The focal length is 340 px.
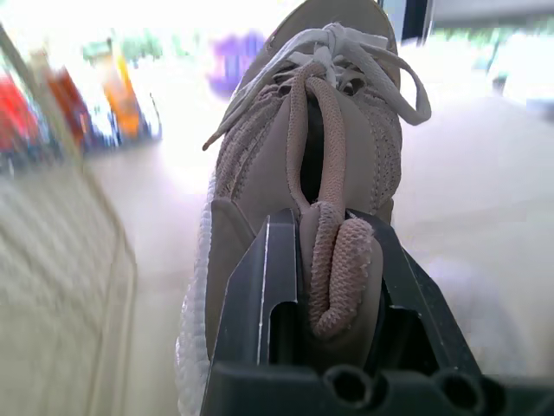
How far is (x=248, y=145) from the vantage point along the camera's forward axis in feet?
0.372

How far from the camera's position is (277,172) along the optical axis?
101mm

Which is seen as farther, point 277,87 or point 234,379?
point 277,87

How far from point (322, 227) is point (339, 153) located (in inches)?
1.25

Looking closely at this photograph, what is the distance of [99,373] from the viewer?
0.765 ft

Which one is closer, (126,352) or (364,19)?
(364,19)

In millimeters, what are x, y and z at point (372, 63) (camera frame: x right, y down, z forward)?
(37, -55, 128)

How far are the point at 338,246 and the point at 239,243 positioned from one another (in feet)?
0.186

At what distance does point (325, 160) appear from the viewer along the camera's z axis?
0.094m

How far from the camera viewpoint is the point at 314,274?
0.065 meters

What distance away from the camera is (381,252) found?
0.219 ft

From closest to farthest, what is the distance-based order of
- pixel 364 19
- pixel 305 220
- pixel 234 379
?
pixel 234 379
pixel 305 220
pixel 364 19

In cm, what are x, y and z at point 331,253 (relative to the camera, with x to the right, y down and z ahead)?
(1.1, 0.9, 6.7)

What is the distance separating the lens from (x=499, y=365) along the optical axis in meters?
0.203

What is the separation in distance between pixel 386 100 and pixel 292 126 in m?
0.049

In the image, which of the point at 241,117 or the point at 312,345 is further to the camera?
the point at 241,117

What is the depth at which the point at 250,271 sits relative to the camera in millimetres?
65

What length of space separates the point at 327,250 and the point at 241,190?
0.174 ft

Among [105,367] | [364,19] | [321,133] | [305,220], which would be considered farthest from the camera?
[105,367]

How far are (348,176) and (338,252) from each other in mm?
36

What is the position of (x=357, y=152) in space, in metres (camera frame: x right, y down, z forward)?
(0.025, -0.017, 0.102)

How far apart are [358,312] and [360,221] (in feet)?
0.059

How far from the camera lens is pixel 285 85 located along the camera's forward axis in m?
0.122
